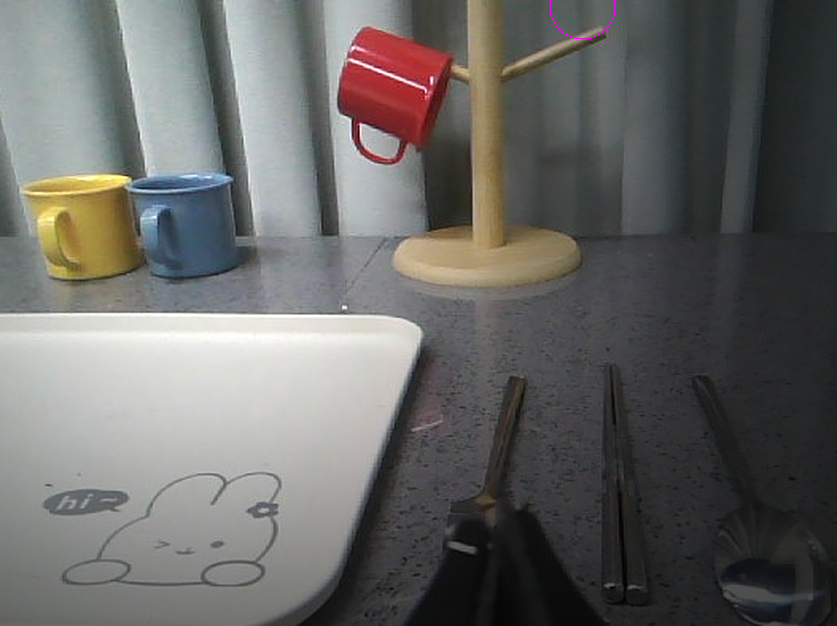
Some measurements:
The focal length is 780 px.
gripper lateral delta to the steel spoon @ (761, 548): 89 mm right
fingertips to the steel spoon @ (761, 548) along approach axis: 129 mm
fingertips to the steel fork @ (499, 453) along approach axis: 198 mm
